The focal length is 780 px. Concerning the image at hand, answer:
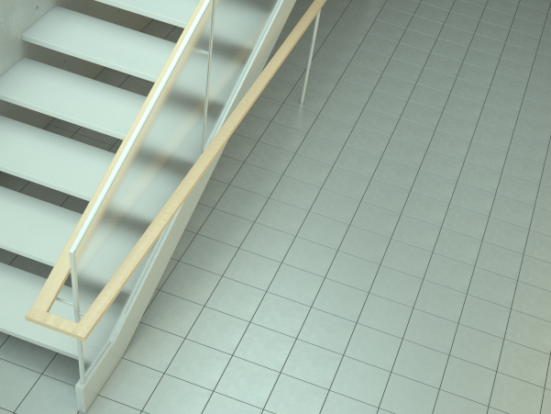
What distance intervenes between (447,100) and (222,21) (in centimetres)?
332

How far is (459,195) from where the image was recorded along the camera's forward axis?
6.54 metres

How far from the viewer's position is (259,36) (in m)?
5.79

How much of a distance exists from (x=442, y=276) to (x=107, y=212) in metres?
2.73

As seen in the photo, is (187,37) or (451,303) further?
(451,303)

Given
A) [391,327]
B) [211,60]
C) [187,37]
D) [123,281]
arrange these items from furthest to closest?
[391,327] → [211,60] → [187,37] → [123,281]

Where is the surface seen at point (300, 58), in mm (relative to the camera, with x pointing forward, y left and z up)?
(7865, -220, 1291)

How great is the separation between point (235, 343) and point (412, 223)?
1927 mm

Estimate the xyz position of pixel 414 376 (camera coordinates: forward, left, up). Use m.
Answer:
(4.91, -0.89, -1.05)

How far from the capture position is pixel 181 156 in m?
4.84

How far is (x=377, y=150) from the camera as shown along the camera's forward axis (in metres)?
6.87

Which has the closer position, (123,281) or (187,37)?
(123,281)

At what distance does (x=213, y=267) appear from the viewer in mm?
5456

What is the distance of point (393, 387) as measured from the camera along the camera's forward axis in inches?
190

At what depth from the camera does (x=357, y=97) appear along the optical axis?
294 inches

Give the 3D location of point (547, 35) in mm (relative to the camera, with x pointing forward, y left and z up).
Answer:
(8980, -2804, 1670)

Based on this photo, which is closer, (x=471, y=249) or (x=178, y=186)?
(x=178, y=186)

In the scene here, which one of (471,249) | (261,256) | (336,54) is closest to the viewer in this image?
(261,256)

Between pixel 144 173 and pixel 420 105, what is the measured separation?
3.84 metres

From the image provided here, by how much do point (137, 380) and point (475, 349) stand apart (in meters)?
2.25

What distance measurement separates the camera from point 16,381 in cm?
443

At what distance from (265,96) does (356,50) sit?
4.34 ft

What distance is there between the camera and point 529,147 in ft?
23.8
